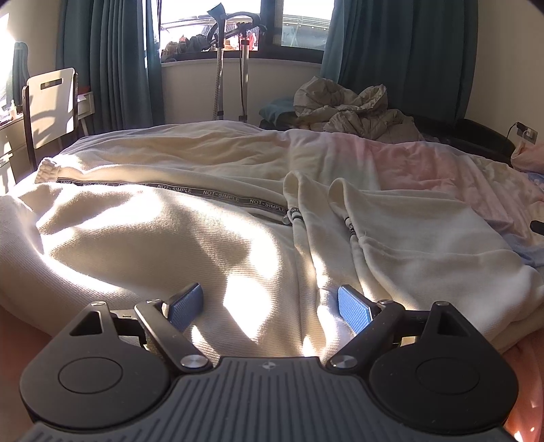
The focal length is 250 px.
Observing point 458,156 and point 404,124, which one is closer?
point 458,156

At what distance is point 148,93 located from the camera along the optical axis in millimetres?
1373

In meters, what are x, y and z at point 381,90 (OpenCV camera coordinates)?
(0.562, -0.676, 1.039)

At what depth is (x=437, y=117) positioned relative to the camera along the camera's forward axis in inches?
58.09

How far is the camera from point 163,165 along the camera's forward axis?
36.3cm

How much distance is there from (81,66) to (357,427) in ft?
6.64

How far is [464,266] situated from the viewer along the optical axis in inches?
7.22

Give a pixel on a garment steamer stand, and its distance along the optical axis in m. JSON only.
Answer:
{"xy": [221, 68], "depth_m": 1.066}

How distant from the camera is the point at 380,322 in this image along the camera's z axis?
8.1 cm

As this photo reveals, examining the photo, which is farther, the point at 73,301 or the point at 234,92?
the point at 234,92

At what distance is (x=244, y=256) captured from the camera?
16.3 centimetres

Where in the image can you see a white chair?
(50, 104)

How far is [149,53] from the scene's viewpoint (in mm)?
1225

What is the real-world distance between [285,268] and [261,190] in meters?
0.15

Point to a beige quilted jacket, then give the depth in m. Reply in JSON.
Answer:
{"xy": [346, 108], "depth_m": 1.074}

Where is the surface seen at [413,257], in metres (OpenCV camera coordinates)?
(0.125, 0.026, 0.192)

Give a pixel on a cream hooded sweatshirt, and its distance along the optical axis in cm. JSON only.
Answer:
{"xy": [190, 235], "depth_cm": 17.0}

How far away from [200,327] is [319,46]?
184.2cm

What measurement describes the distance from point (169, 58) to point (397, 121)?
4.870 ft

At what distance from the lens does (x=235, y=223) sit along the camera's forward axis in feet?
0.58

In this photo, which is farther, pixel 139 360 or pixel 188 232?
pixel 188 232
